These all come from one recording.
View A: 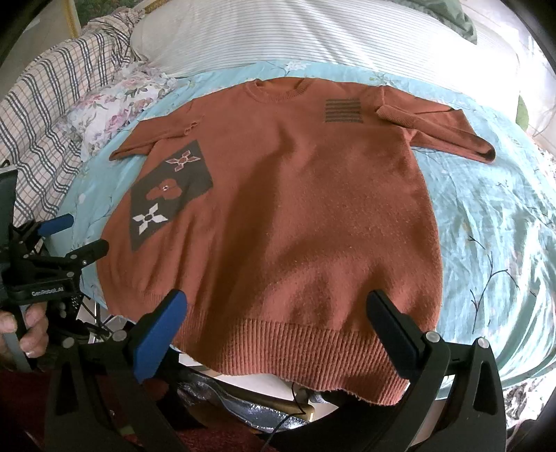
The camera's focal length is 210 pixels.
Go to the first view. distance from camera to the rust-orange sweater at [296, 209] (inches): 8.4
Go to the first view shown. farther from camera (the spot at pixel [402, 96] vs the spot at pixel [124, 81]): spot at pixel [124, 81]
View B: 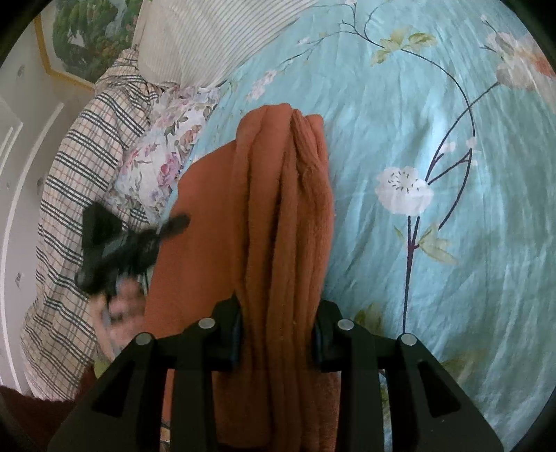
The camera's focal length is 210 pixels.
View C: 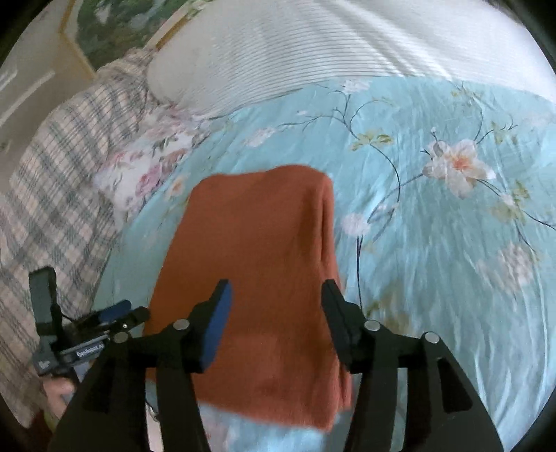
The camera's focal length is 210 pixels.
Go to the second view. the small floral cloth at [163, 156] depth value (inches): 20.1
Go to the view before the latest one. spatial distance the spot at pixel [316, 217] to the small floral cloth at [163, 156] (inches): 22.0
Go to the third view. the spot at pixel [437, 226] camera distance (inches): 6.7
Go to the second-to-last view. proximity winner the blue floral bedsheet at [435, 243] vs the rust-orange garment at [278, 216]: blue floral bedsheet
